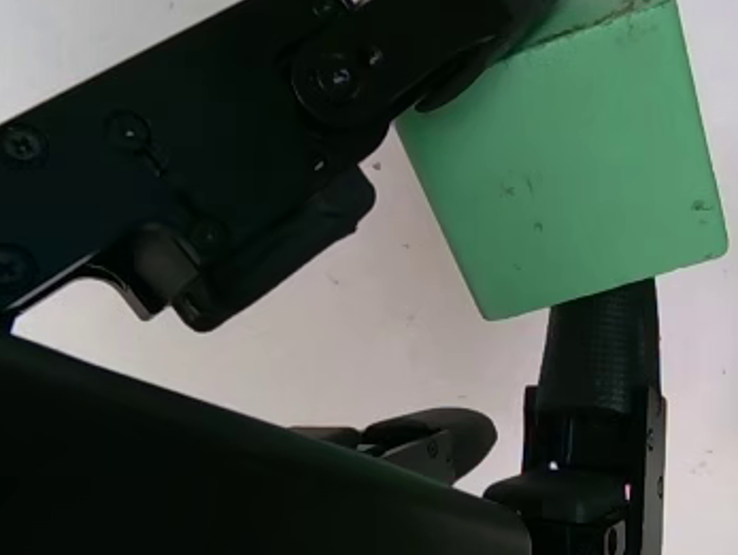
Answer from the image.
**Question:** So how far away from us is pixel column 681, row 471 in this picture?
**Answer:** about 39.4 centimeters

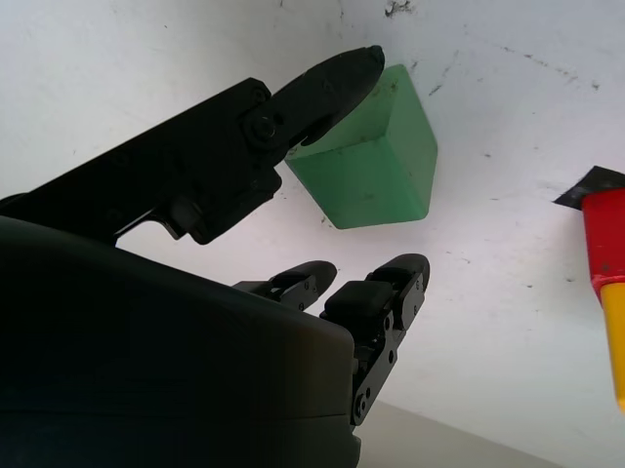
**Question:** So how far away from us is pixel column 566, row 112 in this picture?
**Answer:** about 16.0 centimeters

